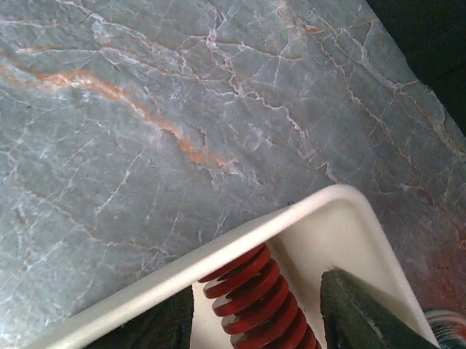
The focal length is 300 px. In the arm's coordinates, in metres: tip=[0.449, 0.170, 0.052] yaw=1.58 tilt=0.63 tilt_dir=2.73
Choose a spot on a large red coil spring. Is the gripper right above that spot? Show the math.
Large red coil spring: pixel (274, 338)
Where the gripper would land: (249, 289)
Offset right in the picture ≈ 0.007 m
Offset up in the picture ≈ -0.015 m
Picture right, in the arm's axes = (cos(yaw), sin(yaw)) = (cos(1.58), sin(1.58)) = (-0.009, 1.000)
Picture up, in the arm's axes = (-sin(yaw), cos(yaw)) = (-1.000, -0.009)
Move = offset right * picture right + offset up * picture up = 0.007 * (-0.009, 1.000) + (-0.015) * (-1.000, -0.009) = (0.015, 0.007) m
Goal = tip + move = (0.449, 0.170) + (0.015, 0.007) = (0.464, 0.177) m
Length of the move = sqrt(0.015^2 + 0.007^2) = 0.017 m
Lined up (within 0.02 m)? 0.017 < 0.02, so yes
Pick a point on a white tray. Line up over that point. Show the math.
White tray: pixel (331, 229)
Where the gripper would land: (249, 289)
Offset right in the picture ≈ 0.022 m
Offset up in the picture ≈ 0.019 m
Picture right, in the arm's axes = (cos(yaw), sin(yaw)) = (cos(1.58), sin(1.58)) = (-0.009, 1.000)
Picture up, in the arm's axes = (-sin(yaw), cos(yaw)) = (-1.000, -0.009)
Move = offset right * picture right + offset up * picture up = 0.022 * (-0.009, 1.000) + 0.019 * (-1.000, -0.009) = (-0.019, 0.022) m
Goal = tip + move = (0.449, 0.170) + (-0.019, 0.022) = (0.430, 0.192) m
Length of the move = sqrt((-0.019)^2 + 0.022^2) = 0.029 m
Already lined up (within 0.02 m)? 0.029 >= 0.02, so no
